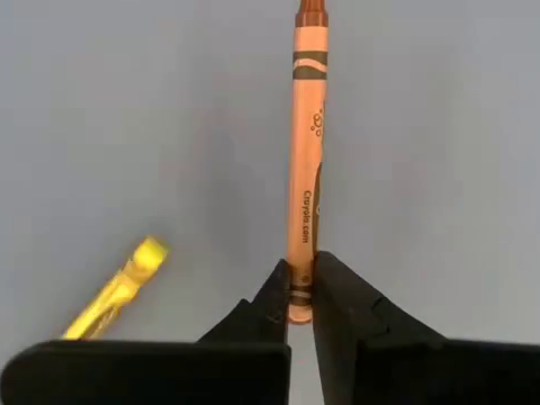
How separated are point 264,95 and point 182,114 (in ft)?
0.086

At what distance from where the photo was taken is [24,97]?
0.331 feet

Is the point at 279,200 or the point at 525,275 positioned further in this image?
the point at 525,275

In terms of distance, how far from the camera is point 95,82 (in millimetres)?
104

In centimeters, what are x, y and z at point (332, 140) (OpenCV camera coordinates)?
(2.0, -2.0, 12.1)

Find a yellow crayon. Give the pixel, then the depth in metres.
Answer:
(119, 299), 0.111 metres

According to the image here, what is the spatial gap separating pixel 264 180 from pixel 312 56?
0.045 meters

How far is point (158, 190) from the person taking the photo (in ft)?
0.369

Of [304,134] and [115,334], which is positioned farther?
[115,334]

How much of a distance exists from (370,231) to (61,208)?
10.1cm

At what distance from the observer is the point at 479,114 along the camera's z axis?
130 millimetres

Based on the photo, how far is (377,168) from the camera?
4.94 inches

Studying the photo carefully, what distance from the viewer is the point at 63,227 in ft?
0.356

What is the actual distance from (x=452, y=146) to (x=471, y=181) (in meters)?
0.015

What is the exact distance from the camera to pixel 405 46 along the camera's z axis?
12.1 centimetres

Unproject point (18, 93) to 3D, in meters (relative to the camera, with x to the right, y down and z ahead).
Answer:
(-0.072, -0.031, 0.100)

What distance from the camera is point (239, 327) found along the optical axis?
2.43 inches

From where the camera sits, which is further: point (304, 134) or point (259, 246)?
point (259, 246)

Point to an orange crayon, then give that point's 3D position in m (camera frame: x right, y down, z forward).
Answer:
[306, 158], at (0.009, -0.011, 0.088)
